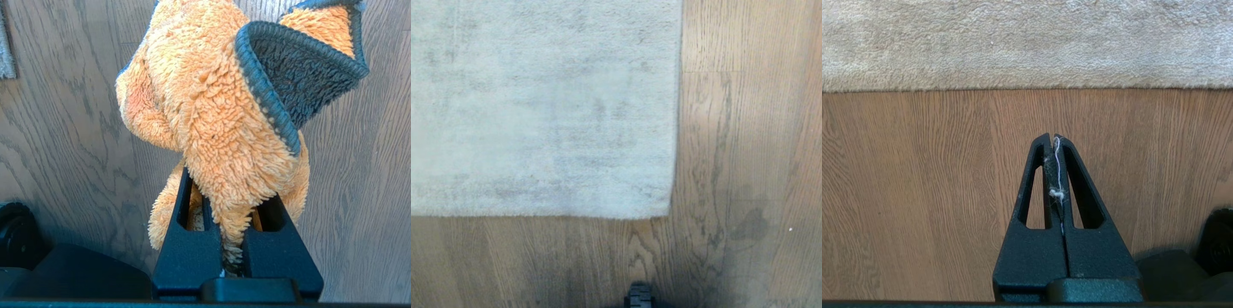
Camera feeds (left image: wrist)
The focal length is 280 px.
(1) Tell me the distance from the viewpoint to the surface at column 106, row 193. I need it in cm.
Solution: 47.9
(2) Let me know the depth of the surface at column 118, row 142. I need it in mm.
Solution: 440
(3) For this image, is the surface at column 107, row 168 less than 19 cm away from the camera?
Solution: nope
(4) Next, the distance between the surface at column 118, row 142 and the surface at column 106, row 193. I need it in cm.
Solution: 10.2
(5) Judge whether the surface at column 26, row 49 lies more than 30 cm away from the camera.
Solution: yep
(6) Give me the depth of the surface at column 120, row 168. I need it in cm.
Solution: 45.9
